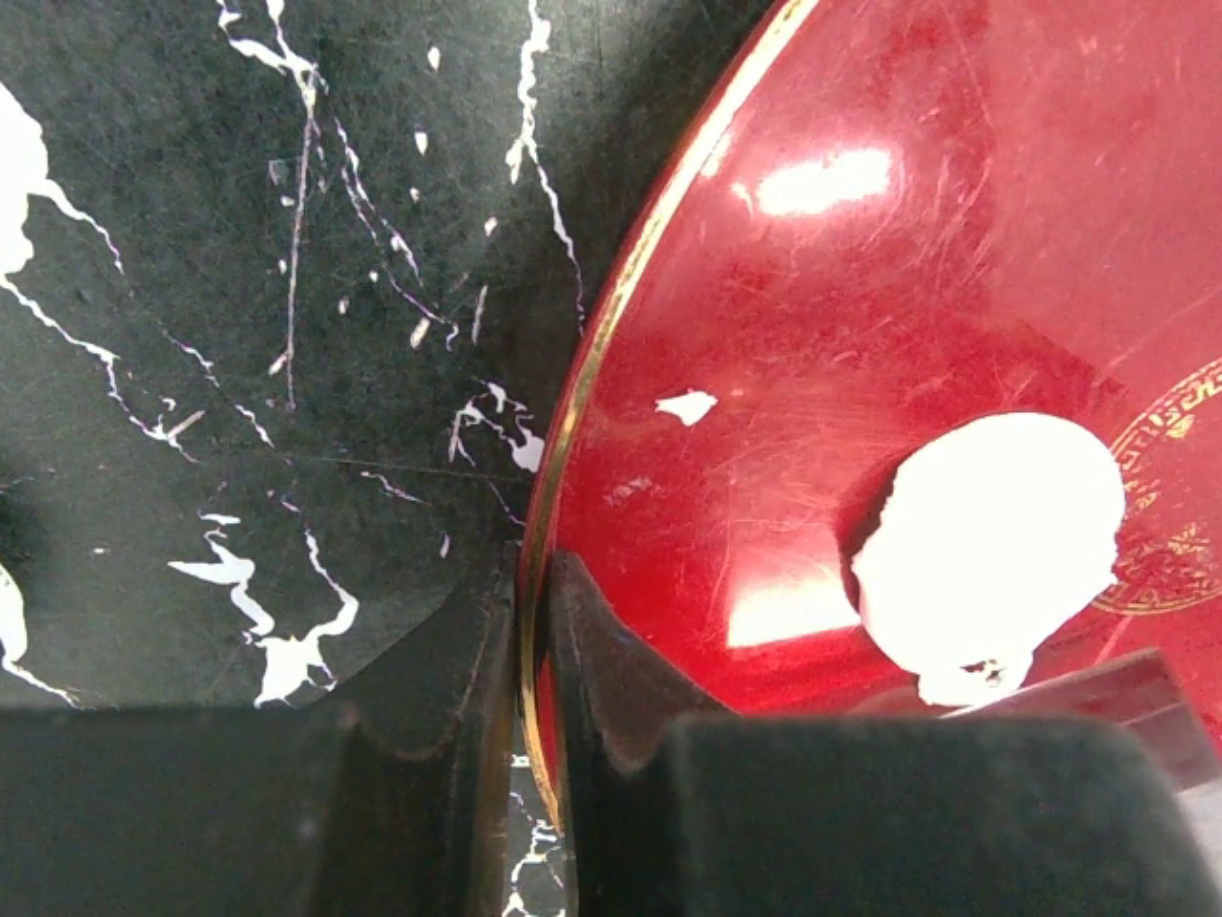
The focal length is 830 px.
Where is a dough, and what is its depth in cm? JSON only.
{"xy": [982, 564], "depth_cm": 16.2}
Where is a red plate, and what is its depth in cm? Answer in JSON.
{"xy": [1011, 209], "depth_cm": 12.6}
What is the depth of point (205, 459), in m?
0.130
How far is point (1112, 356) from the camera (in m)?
0.144
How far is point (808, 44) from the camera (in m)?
0.108
